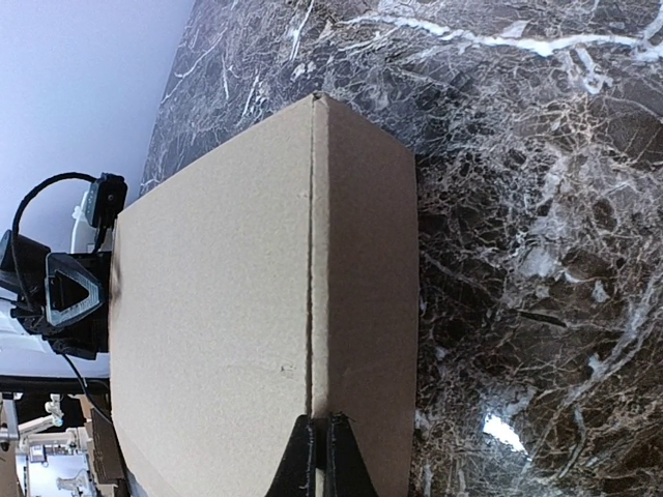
Of the box at (218, 311) and the spot at (73, 142), which has the smaller depth? Tell me briefly.

The box at (218, 311).

Of the spot at (136, 450) and the spot at (523, 464), which has the smaller depth? Tell me briefly.

The spot at (523, 464).

Of the spot at (586, 115) and the spot at (222, 109), which has the smaller depth? Tell me briefly.

The spot at (586, 115).

Of the spot at (332, 409) and the spot at (199, 233), which has the smaller depth? Tell me briefly.

The spot at (332, 409).

Measure the straight-line distance from the spot at (222, 109) to the box at (218, 311). Tell me briefly.

Looks like 26.4 cm.

From the spot at (586, 115), how far is the spot at (523, 464)? Tell me briefly.

Somewhere around 12.5 cm.

how far away is the spot at (73, 142) from the spot at (199, 233)
Tell me briefly.

61.9 cm

